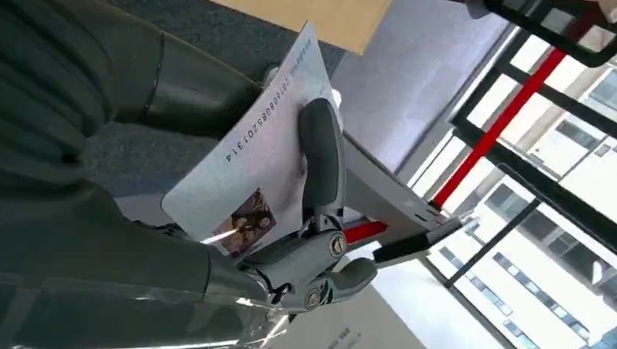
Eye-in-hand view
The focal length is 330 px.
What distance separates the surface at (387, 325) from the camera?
273.5 centimetres or so.
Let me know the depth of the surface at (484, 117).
The surface at (484, 117) sits about 335.0 centimetres away.
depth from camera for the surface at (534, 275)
About 307.2 centimetres from the camera.
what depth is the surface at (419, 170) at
Looks like 356.0 centimetres.
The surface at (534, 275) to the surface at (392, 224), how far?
279.7 centimetres
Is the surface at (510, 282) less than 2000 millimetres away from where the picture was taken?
no
